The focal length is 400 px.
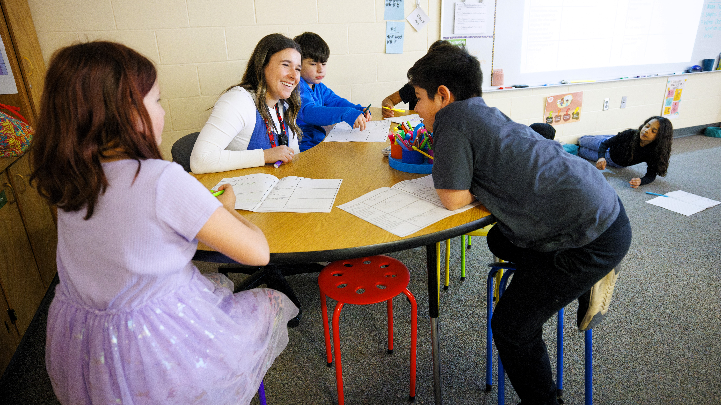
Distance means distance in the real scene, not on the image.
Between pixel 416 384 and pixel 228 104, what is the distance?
1264mm

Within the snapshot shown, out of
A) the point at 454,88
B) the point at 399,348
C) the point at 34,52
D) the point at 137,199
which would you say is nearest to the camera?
the point at 137,199

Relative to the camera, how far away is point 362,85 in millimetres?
3103

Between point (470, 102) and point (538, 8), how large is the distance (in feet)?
9.92

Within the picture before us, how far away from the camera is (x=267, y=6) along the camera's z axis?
8.81 feet

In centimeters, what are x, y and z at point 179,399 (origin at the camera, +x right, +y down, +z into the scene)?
(-36, 40, 80)

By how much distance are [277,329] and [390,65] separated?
2.54m

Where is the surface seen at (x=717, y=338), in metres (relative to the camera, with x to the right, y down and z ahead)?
(1.38, 0.53, 1.55)

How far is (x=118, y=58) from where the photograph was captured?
712 mm

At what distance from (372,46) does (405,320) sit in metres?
2.12

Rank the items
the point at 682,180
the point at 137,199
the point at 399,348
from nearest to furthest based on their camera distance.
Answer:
the point at 137,199 < the point at 399,348 < the point at 682,180

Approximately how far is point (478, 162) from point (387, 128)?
3.72 feet

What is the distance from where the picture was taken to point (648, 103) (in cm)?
411

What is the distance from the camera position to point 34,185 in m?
1.93

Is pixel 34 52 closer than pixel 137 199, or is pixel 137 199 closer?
pixel 137 199

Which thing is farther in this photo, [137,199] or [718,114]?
[718,114]

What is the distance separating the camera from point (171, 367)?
79 cm

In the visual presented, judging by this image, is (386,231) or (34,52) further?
(34,52)

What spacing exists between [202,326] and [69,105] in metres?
0.48

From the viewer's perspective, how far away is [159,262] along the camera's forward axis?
755mm

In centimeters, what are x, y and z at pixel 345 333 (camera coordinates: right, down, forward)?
(-6, 55, 169)

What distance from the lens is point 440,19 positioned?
312 centimetres

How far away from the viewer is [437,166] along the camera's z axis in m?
1.06
